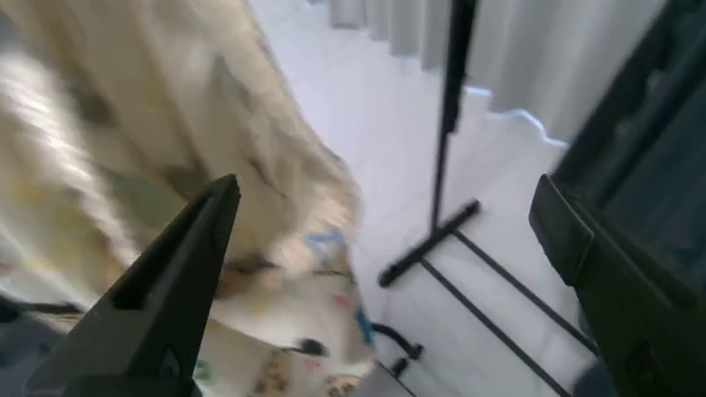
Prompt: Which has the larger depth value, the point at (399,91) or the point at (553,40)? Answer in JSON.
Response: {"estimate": "point at (399,91)"}

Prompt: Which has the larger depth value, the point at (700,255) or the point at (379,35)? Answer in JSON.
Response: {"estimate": "point at (379,35)"}

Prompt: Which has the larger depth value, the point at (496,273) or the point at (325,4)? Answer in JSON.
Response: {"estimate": "point at (325,4)"}

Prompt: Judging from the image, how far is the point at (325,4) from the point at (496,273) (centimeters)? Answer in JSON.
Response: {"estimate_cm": 148}

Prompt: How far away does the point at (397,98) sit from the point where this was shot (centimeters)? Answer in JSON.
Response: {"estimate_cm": 157}

